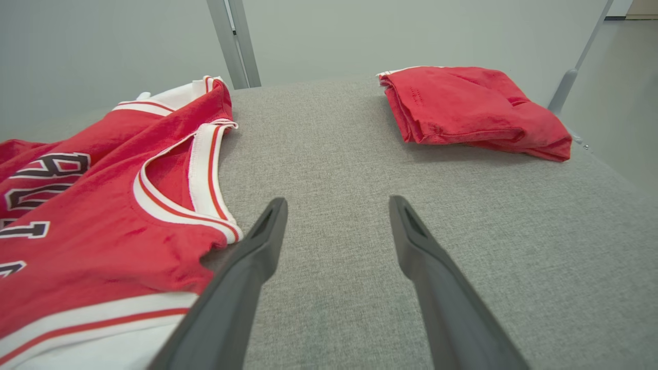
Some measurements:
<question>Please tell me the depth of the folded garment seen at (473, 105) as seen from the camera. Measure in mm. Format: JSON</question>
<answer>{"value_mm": 221}</answer>
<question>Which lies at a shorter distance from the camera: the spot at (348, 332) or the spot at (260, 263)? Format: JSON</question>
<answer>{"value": "spot at (260, 263)"}</answer>
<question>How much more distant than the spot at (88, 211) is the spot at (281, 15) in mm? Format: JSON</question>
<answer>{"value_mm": 409}</answer>
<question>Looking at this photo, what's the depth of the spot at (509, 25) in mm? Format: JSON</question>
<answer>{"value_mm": 664}</answer>
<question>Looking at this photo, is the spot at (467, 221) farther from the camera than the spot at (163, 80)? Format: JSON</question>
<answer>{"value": false}</answer>
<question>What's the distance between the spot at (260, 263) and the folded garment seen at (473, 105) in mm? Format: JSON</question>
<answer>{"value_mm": 228}</answer>
